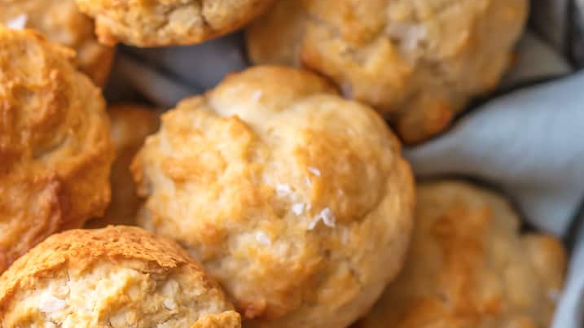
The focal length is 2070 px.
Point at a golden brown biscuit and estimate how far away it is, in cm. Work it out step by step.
Location: (281, 200)
Edges: (182, 103), (378, 294)
Size in pixels = √((378 − 182)² + (294 − 103)²) = 274 px
Real size ≈ 5.8 cm
Distance from the camera = focal length × real size / size in pixels = 2070 × 5.8 / 274 = 43.8 cm
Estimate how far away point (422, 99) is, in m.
0.473
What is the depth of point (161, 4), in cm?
43.8
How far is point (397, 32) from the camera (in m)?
0.462
